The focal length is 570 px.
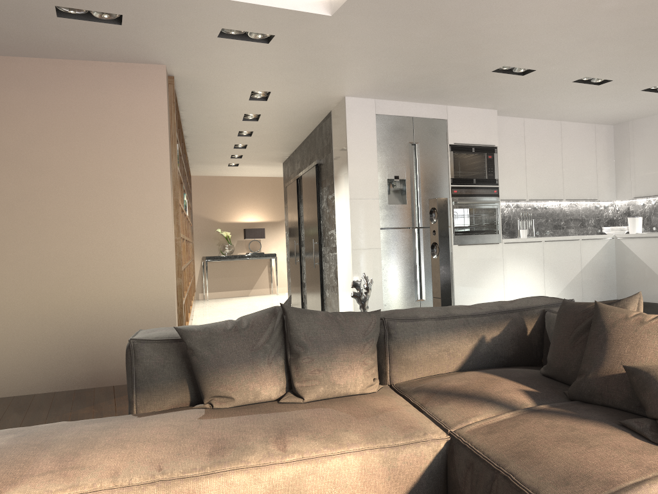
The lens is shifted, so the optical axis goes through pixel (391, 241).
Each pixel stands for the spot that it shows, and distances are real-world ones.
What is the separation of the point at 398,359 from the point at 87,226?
2990 millimetres

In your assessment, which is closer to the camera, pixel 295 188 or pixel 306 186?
pixel 306 186

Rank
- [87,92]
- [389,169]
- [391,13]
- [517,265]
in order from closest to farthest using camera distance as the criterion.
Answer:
[391,13] → [87,92] → [389,169] → [517,265]

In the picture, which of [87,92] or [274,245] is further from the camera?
[274,245]

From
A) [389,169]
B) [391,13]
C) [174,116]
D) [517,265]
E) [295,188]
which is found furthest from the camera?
[295,188]

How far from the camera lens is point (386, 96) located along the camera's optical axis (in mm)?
5736

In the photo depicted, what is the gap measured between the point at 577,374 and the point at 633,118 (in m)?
6.15

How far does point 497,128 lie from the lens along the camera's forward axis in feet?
21.5

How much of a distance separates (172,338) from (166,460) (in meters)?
0.72

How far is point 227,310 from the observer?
364 inches

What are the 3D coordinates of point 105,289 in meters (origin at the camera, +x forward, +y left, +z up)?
(4.35, 2.20, -0.37)

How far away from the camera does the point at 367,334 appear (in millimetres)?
2399

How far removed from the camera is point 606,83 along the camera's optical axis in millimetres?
5597

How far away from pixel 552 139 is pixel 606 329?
18.4 ft

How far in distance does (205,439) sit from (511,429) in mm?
979

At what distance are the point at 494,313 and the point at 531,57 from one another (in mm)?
2757

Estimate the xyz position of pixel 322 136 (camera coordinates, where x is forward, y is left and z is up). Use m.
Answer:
(6.78, 0.83, 1.26)

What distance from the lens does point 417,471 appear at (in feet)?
5.99

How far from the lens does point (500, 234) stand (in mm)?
6547

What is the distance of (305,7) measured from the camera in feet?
11.7

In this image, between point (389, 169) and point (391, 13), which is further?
point (389, 169)

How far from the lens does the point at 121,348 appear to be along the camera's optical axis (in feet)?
14.4

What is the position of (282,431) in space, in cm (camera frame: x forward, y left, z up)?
(187, 36, -63)
